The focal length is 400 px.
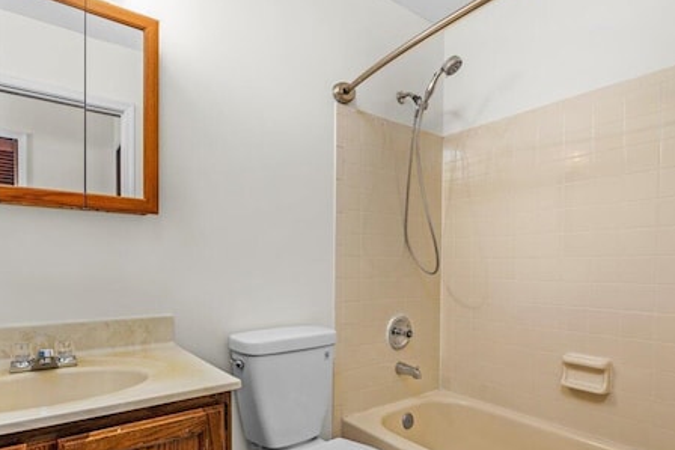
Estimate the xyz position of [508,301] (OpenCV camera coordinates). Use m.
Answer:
(0.82, 0.38, 2.00)

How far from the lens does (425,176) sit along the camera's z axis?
2.24 m

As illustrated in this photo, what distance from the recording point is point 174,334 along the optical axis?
1308 millimetres

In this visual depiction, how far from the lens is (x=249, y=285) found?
4.99ft

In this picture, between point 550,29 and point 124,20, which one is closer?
point 124,20

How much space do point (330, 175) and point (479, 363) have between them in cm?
124

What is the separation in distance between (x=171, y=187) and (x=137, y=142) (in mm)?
178

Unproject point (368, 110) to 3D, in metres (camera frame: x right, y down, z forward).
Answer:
(0.14, -0.55, 1.99)

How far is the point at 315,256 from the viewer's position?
1.74 m

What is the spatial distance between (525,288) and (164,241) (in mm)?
1622

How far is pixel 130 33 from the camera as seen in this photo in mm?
1268

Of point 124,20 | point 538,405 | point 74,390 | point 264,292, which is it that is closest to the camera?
point 74,390

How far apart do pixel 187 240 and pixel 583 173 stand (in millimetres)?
1654

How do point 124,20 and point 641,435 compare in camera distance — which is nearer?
point 124,20

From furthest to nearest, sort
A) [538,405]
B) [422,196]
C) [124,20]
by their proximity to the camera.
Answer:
[422,196] → [538,405] → [124,20]

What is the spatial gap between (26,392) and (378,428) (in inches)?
51.8

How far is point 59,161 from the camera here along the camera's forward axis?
112 centimetres

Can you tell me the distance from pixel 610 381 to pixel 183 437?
5.46 feet

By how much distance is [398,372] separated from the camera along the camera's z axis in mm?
1996

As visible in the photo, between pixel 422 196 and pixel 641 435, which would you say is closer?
pixel 641 435

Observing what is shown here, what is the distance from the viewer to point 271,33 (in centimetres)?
166

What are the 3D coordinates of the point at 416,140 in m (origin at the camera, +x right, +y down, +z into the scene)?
(0.40, -0.43, 2.15)

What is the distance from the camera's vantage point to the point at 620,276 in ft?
5.52
